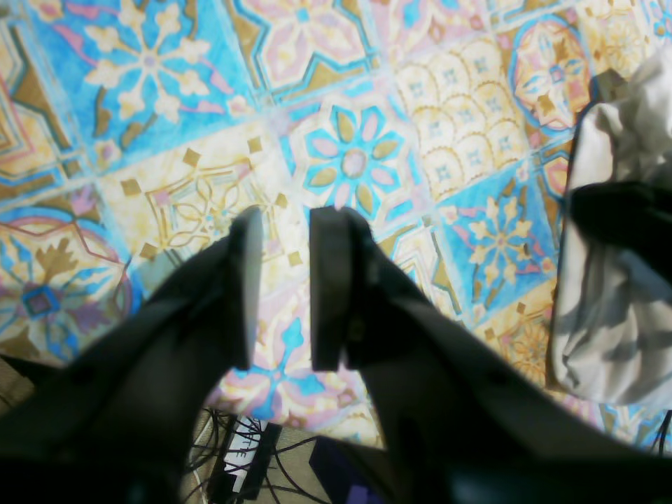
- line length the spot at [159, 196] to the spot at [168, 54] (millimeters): 74
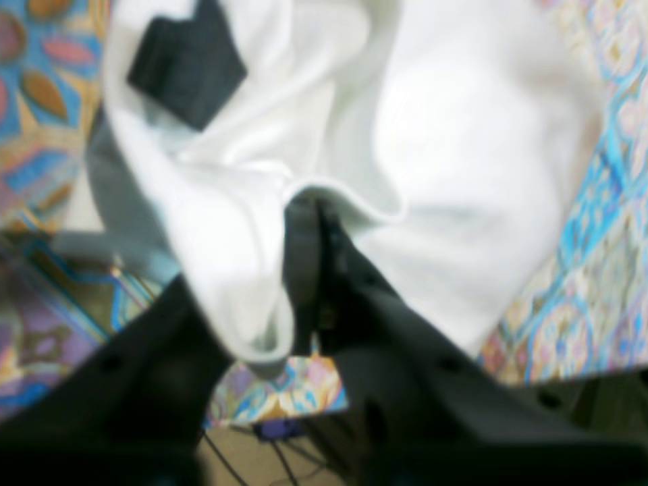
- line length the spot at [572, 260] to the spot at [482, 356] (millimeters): 116
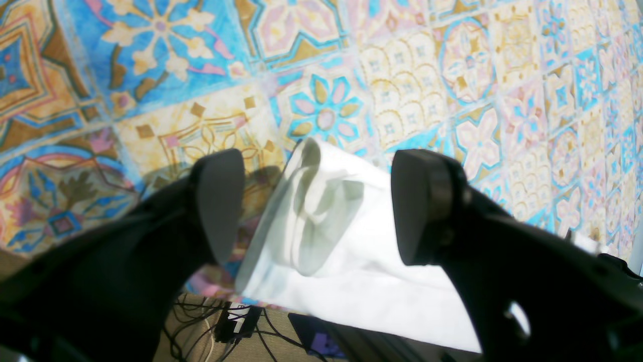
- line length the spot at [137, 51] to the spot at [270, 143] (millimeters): 96
